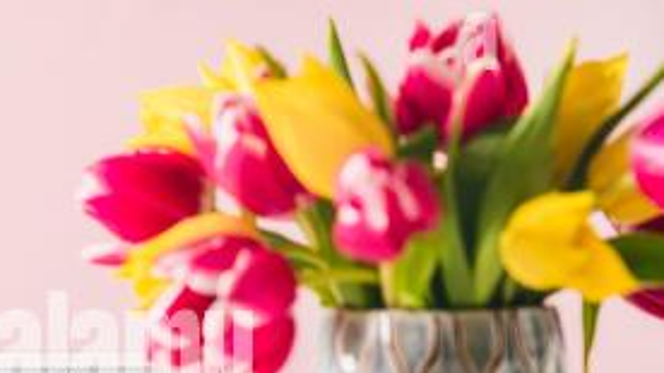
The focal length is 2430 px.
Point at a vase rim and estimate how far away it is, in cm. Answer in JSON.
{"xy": [443, 311], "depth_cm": 131.8}
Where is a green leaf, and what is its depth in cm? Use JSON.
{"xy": [518, 179], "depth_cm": 128.3}
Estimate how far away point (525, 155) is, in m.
1.279
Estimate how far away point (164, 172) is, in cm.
138.1
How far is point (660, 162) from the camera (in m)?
1.275
